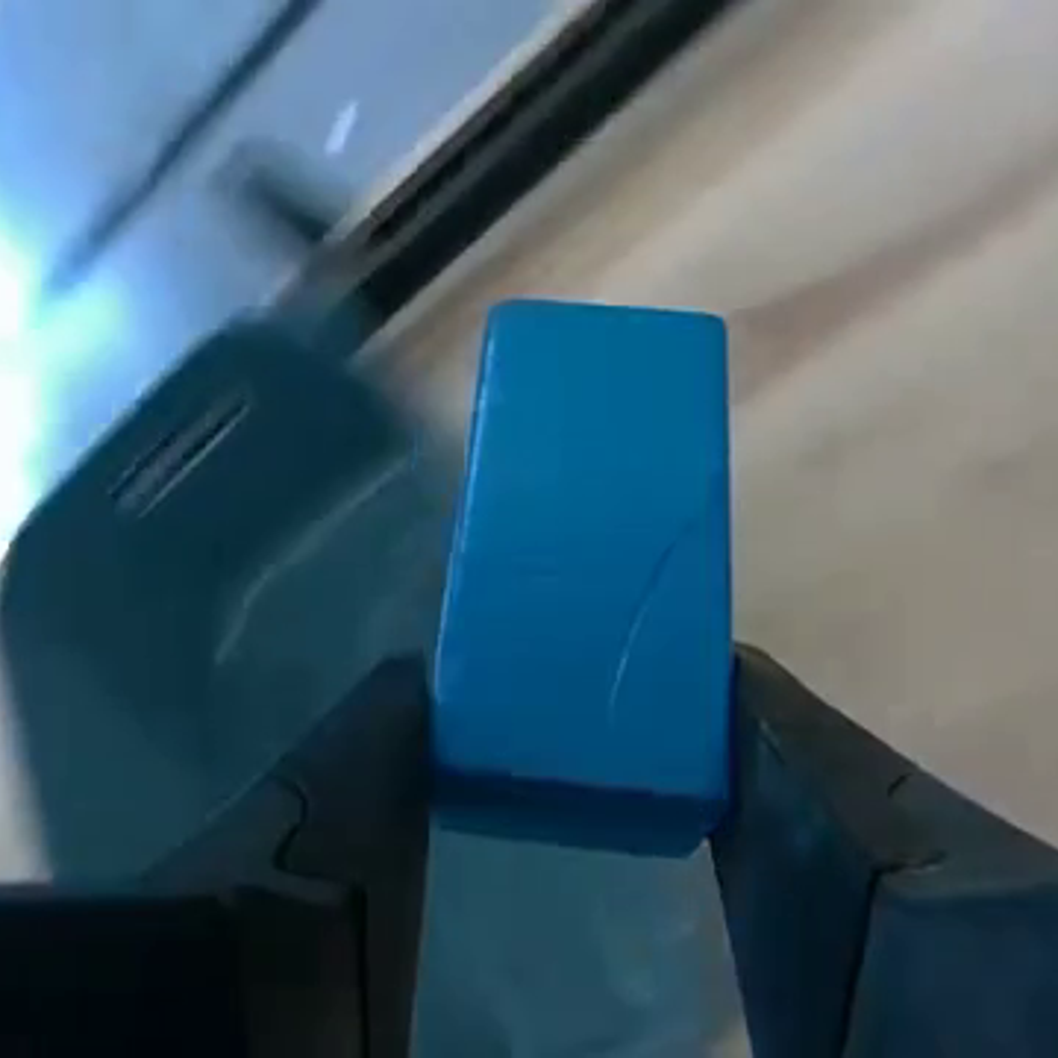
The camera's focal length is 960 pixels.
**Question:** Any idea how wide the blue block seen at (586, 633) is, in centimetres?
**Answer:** 2.9 centimetres

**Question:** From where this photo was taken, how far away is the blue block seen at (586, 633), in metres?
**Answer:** 0.097 metres

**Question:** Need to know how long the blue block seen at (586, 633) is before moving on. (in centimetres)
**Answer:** 6.1 centimetres

